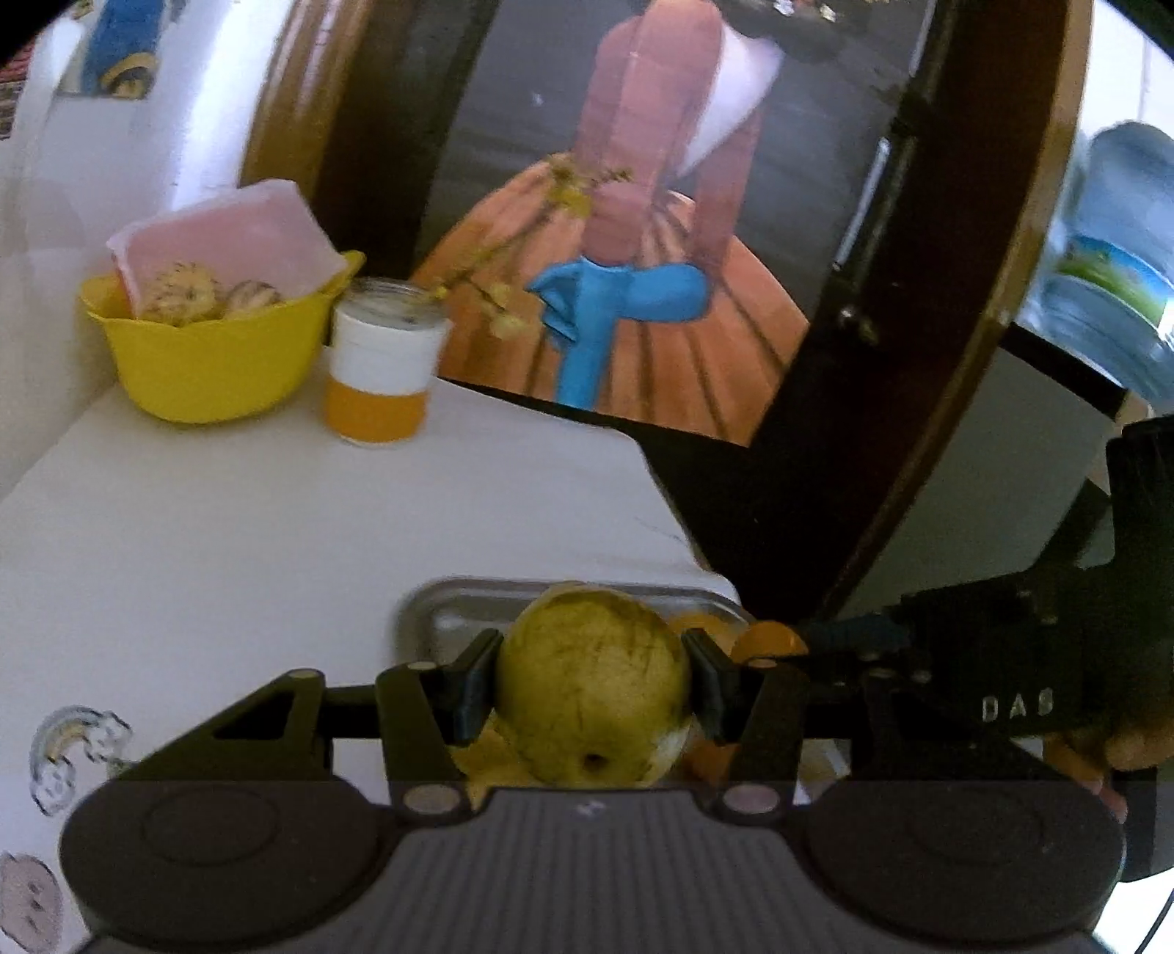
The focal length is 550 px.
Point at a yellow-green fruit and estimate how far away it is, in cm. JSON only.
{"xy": [593, 674], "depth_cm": 11.7}
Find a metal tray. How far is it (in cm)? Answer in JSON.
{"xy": [442, 617], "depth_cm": 25.6}
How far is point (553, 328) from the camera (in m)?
0.716
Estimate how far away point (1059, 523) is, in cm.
48.5
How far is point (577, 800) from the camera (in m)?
0.059
